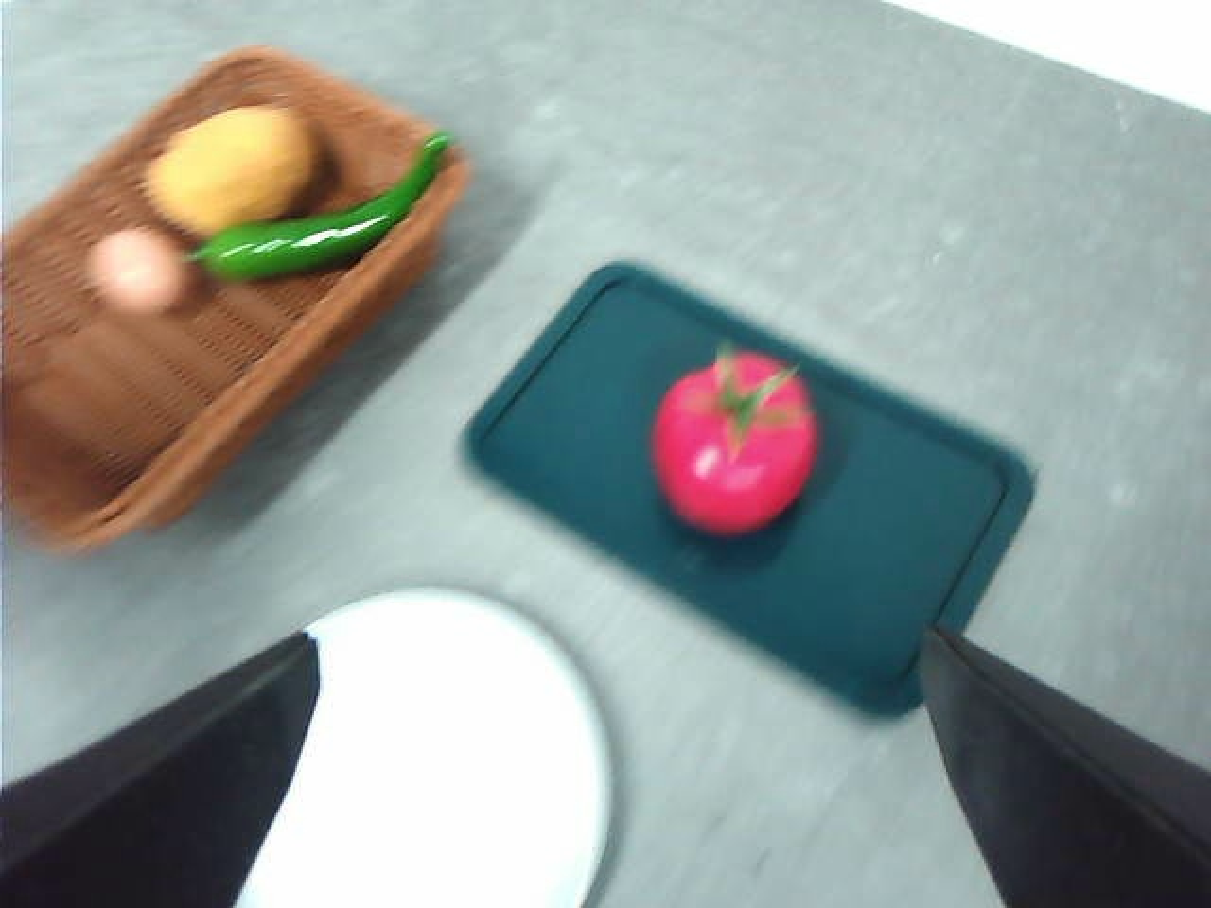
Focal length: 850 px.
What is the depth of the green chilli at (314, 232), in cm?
49.9
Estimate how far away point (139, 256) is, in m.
0.475
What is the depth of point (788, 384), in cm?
39.7
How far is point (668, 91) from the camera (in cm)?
57.1
